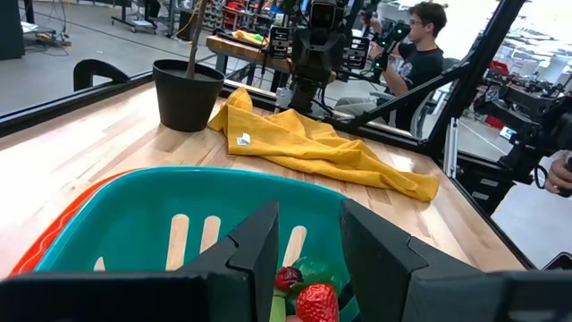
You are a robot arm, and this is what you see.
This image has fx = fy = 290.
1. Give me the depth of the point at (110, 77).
57.7 centimetres.
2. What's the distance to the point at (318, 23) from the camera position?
53.3 centimetres.
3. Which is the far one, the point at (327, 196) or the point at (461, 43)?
The point at (461, 43).
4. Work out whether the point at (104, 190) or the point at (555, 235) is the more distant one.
The point at (555, 235).
